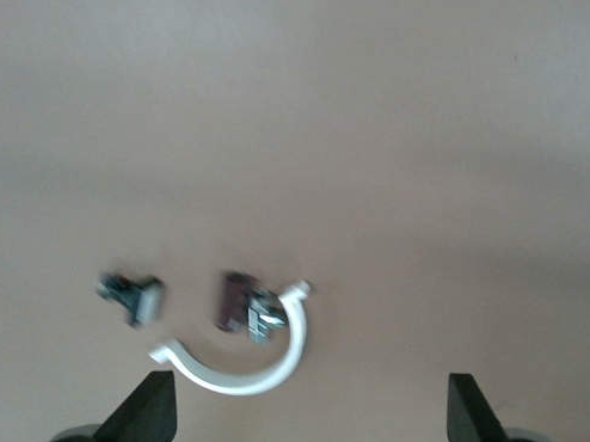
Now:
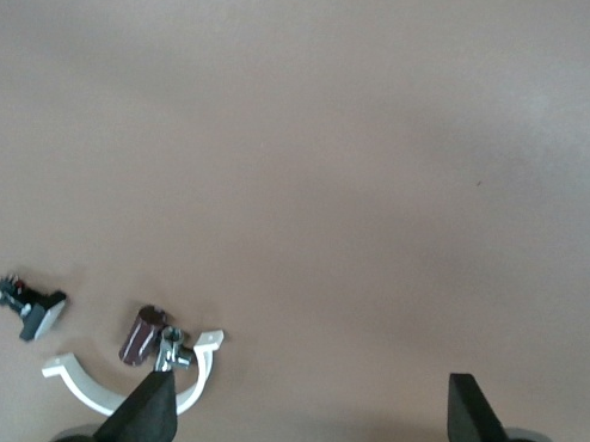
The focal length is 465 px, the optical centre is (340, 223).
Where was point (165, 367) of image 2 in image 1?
[258, 329]
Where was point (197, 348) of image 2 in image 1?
[284, 299]
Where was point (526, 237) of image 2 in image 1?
[584, 102]
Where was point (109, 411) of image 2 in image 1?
[217, 388]
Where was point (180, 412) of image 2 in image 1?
[284, 376]
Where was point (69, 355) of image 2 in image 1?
[172, 338]
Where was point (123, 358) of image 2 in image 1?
[220, 329]
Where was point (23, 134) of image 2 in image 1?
[96, 131]
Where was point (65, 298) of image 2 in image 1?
[157, 281]
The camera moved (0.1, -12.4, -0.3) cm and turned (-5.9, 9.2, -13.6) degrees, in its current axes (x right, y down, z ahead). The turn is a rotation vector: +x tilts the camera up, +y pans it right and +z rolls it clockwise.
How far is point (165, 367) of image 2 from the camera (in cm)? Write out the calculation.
In image 1: (258, 329)
Lens distortion: small
Corrected for the turn = (258, 329) rotated by (5.9, -9.2, 13.6) degrees = (163, 252)
Shift in y = 252 - 367 = -115 px
Pixels from centre = 252 - 223 = 29 px
Depth = (focal length × move down - pixels from centre × move ahead) / shift = (465 × (-12.4) - 29 × (-0.3)) / (-115) = (-5766 - (-8.7)) / (-115) = -5757.3 / (-115) = 50.1 cm
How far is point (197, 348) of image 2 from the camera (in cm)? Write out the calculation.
In image 1: (284, 299)
Lens distortion: small
Corrected for the turn = (284, 299) rotated by (5.9, -9.2, 13.6) degrees = (196, 228)
Shift in y = 228 - 348 = -120 px
Pixels from centre = 228 - 223 = 5 px
Depth = (focal length × move down - pixels from centre × move ahead) / shift = (465 × (-12.4) - 5 × (-0.3)) / (-120) = (-5766 - (-1.5)) / (-120) = -5764.5 / (-120) = 48.0 cm
